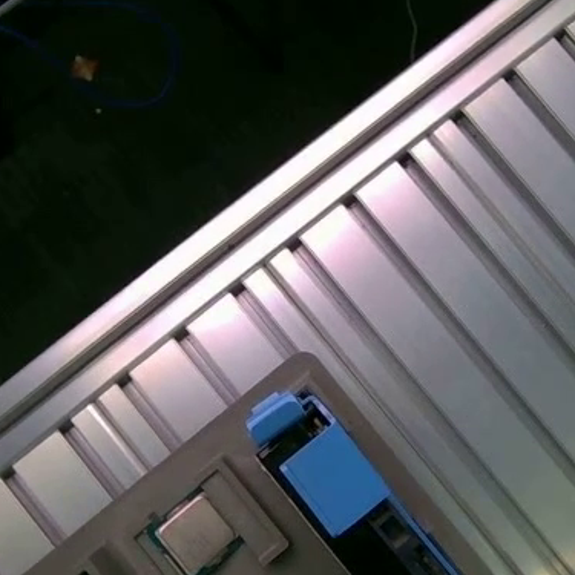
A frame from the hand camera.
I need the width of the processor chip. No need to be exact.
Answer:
Something like 31 mm.
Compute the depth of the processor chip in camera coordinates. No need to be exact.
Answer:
306 mm, roughly.
